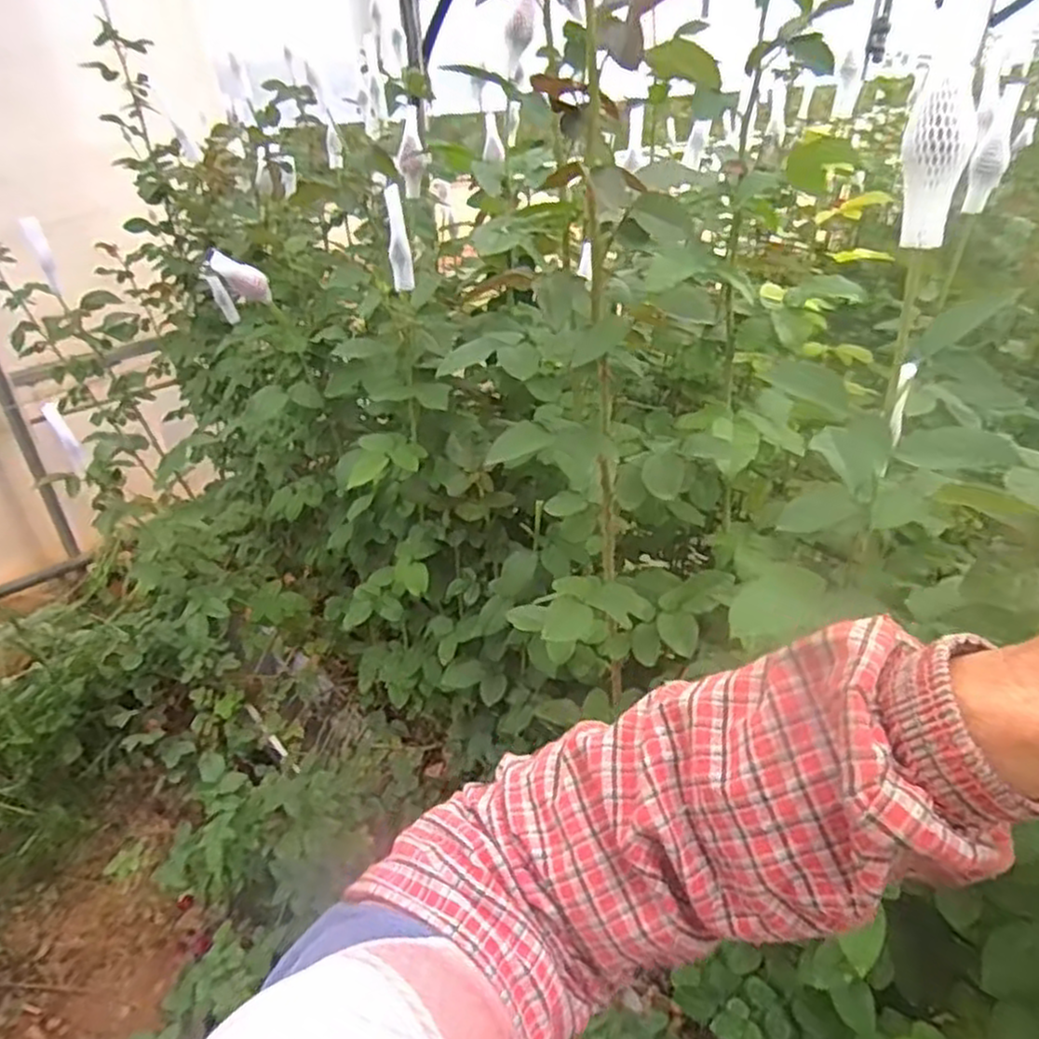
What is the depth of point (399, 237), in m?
0.68
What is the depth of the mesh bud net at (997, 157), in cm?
63.1
